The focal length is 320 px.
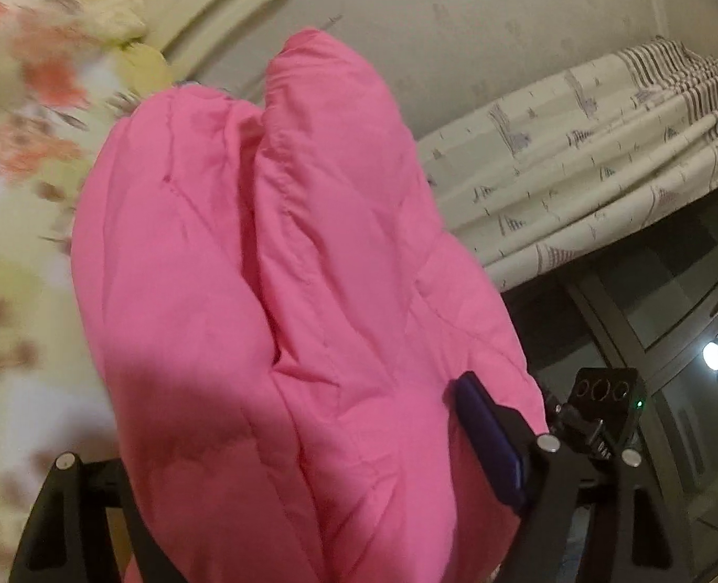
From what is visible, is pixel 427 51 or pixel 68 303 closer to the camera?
pixel 68 303

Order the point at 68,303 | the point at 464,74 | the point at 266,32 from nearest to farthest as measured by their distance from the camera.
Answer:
the point at 68,303, the point at 266,32, the point at 464,74

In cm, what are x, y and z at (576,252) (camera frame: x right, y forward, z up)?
(49.7, 61.7, 9.0)

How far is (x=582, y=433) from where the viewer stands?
0.507ft

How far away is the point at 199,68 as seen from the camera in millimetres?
740

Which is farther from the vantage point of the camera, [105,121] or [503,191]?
[503,191]

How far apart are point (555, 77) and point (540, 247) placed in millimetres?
779

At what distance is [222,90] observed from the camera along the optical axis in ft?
2.702

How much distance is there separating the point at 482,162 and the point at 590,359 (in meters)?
1.096

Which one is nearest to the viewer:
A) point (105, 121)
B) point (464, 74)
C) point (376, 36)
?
point (105, 121)

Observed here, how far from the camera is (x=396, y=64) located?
90.4 centimetres

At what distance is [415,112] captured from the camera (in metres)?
1.066

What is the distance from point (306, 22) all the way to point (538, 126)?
2.659 ft

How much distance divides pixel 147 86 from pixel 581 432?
3.068 ft

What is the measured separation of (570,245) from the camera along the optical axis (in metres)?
0.607

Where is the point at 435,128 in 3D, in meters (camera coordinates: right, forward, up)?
(0.300, 1.128, 0.634)

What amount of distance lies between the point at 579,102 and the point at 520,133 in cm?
31.2

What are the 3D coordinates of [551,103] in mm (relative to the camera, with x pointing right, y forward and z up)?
(667, 828, 645)

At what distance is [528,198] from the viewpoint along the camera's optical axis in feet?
2.526

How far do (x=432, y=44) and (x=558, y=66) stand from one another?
0.602 metres

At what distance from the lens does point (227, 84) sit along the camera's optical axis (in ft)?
2.678

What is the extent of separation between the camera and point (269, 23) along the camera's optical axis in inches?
27.69

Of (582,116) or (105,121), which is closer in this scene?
(105,121)
